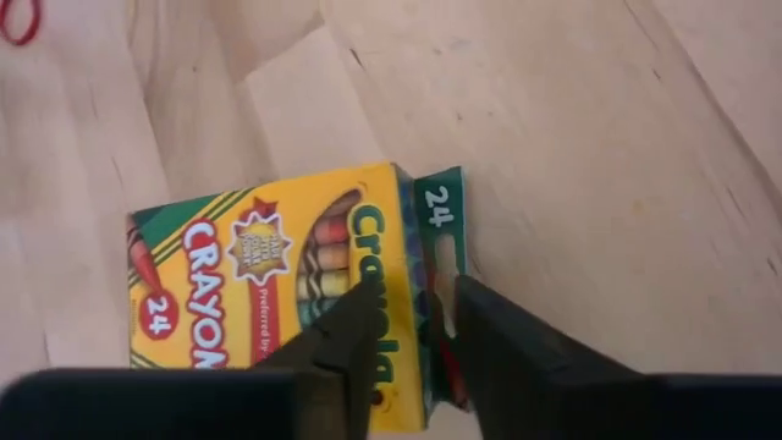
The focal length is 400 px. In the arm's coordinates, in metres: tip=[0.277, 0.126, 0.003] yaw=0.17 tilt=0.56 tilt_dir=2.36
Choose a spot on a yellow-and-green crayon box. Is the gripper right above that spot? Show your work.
Yellow-and-green crayon box: at (287, 287)
Going straight down, the gripper lands at: (426, 289)
Offset right in the picture ≈ -0.034 m
Offset up in the picture ≈ 0.001 m
Picture right, in the arm's axes = (cos(yaw), sin(yaw)) = (cos(0.17), sin(0.17)) = (0.986, 0.169)
Picture up, in the arm's axes = (-sin(yaw), cos(yaw)) = (-0.169, 0.986)
Move = offset right × picture right + offset up × picture up = -0.034 × (0.986, 0.169) + 0.001 × (-0.169, 0.986) = (-0.034, -0.005) m
New position = tip + move = (0.277, 0.126) + (-0.034, -0.005) = (0.243, 0.121) m
Length of the move = √((-0.034)² + (-0.005)²) = 0.034 m
Lined up (within 0.02 m)? 0.034 ≥ 0.02, so no
